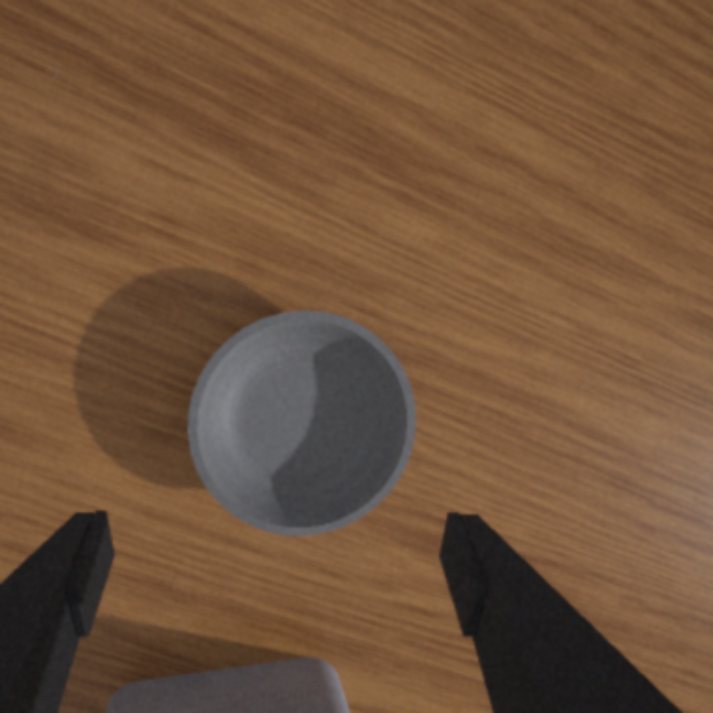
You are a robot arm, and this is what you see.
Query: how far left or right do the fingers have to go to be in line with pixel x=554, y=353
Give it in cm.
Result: 10.2 cm to the right
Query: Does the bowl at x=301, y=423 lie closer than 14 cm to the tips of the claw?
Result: Yes
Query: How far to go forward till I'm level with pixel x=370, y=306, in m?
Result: 0.110 m
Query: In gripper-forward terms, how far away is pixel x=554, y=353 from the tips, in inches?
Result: 4.4 in
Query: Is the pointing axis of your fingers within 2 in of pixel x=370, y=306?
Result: Yes
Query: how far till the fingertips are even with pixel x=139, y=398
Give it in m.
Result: 0.090 m
